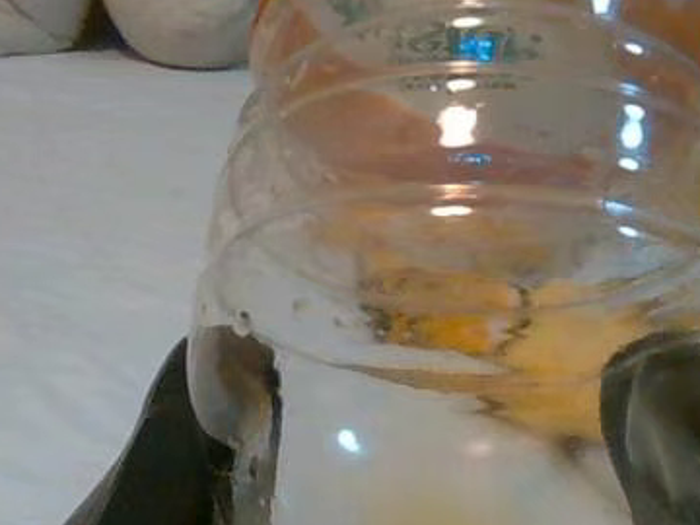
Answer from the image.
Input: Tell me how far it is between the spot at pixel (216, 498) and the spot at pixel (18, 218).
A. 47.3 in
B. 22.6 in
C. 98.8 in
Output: B
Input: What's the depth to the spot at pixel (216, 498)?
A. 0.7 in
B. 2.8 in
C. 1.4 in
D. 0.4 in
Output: B
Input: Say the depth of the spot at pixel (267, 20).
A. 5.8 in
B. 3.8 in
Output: B
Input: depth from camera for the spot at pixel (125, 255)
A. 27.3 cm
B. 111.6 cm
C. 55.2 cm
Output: C
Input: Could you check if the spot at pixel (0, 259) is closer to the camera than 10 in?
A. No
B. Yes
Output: A
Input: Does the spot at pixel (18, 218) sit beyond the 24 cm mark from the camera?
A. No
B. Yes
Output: B
